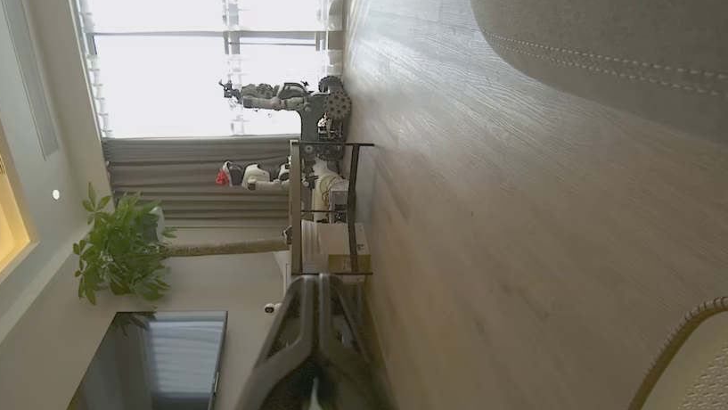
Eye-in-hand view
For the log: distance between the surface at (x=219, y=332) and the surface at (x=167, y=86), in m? around 2.32 m
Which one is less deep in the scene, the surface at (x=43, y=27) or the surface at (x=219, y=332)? the surface at (x=219, y=332)
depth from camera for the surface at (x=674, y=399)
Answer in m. around 0.43 m
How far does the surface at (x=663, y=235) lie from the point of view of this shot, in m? around 0.63 m
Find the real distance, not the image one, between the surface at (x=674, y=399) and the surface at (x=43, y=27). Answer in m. around 4.48 m
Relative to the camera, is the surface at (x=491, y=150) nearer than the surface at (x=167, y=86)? yep
